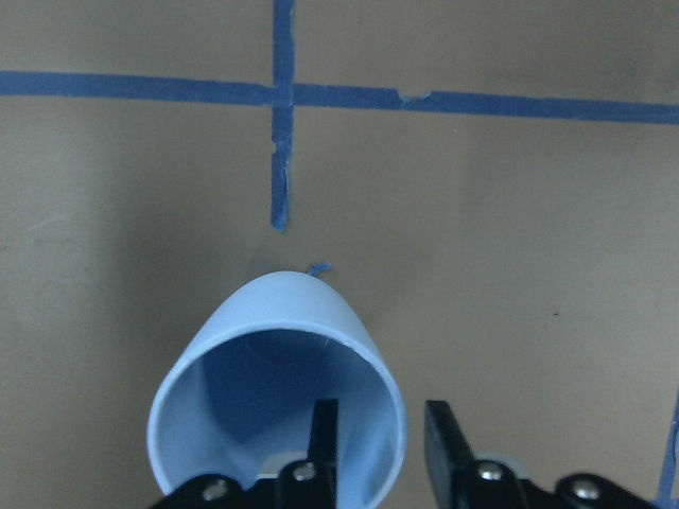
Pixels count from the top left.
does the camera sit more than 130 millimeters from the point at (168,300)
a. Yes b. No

a. Yes

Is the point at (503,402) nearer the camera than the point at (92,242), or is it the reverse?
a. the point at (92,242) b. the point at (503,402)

a. the point at (92,242)

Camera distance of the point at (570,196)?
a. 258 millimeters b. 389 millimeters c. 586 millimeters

a. 258 millimeters

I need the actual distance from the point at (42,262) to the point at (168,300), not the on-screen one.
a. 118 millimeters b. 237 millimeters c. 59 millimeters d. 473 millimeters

c. 59 millimeters

